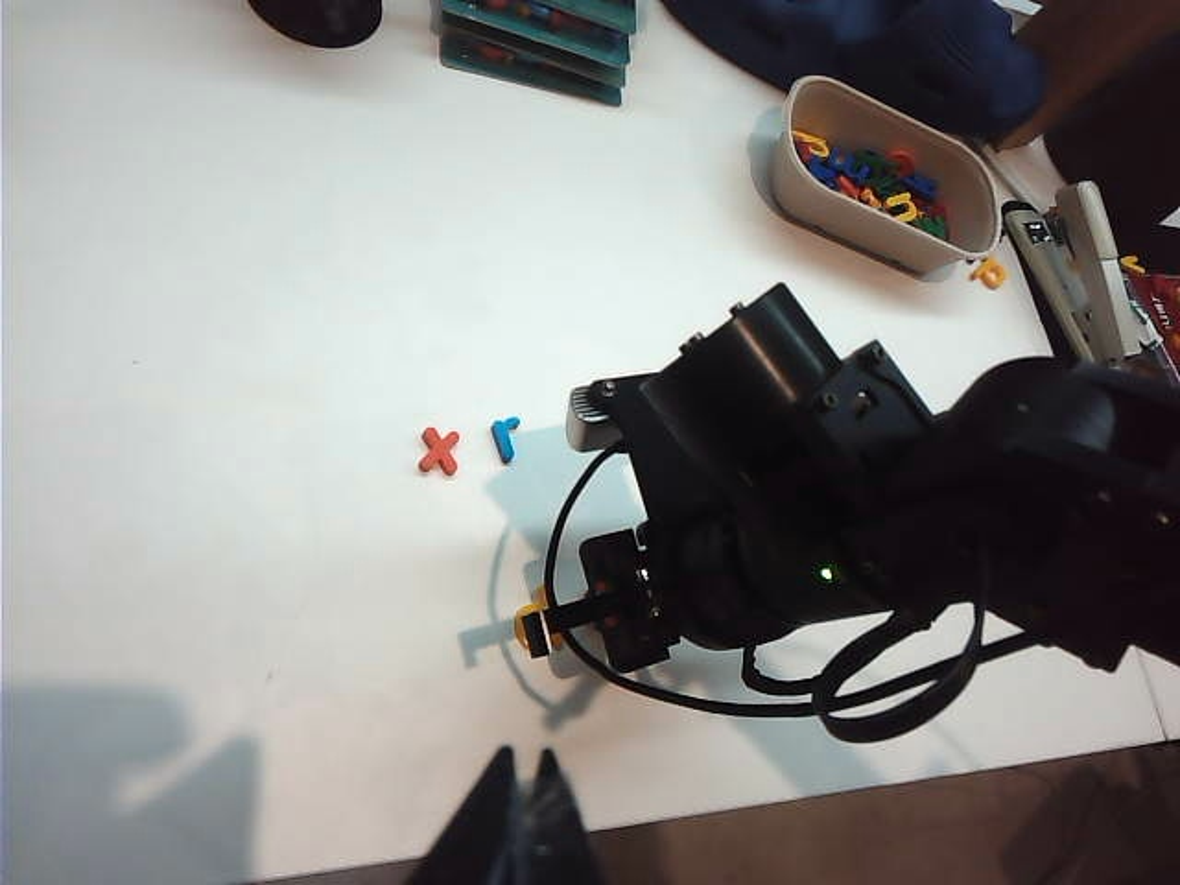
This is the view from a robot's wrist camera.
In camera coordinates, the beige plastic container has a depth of 640 mm.
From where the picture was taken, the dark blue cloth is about 633 mm away.
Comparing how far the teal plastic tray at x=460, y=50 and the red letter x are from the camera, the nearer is the red letter x.
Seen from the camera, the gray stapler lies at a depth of 703 mm.
